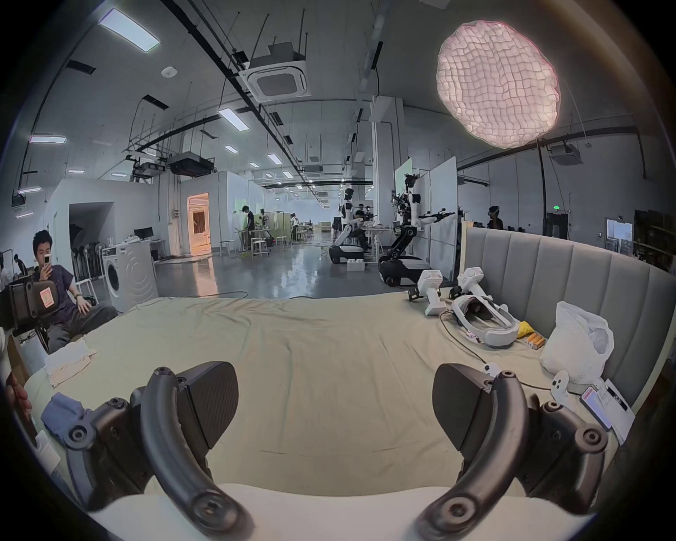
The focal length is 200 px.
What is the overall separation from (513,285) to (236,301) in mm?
1295

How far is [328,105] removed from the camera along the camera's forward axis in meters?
5.02

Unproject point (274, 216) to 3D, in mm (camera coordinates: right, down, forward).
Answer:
(-2204, -1888, 6553)

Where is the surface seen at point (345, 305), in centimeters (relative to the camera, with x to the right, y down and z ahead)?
(3.4, 15.9, 90.2)

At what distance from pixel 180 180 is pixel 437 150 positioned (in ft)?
31.92

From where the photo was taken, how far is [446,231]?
262.8 cm

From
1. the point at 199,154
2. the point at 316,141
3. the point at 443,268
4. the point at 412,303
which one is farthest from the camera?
the point at 316,141

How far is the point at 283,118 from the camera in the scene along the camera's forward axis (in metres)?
5.46

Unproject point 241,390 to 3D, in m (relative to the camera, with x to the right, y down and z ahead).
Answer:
(-0.231, 0.284, 0.384)

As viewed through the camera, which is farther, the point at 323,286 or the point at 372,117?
the point at 372,117

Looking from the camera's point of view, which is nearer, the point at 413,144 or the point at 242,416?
the point at 242,416

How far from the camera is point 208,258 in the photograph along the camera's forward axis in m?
5.34

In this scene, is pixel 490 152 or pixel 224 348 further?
pixel 490 152

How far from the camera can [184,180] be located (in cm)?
557.8

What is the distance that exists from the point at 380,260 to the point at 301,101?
5.86m

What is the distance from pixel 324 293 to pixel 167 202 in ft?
22.41

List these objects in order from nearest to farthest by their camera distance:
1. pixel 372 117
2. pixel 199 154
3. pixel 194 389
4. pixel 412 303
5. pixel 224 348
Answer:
pixel 194 389
pixel 224 348
pixel 412 303
pixel 372 117
pixel 199 154

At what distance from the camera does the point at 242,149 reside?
6.03 metres

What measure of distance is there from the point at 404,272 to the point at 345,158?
6168 millimetres

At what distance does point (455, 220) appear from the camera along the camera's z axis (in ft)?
7.59

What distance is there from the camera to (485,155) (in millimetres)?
5395

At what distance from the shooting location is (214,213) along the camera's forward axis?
598.2 centimetres

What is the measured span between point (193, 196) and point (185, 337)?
25.074 feet
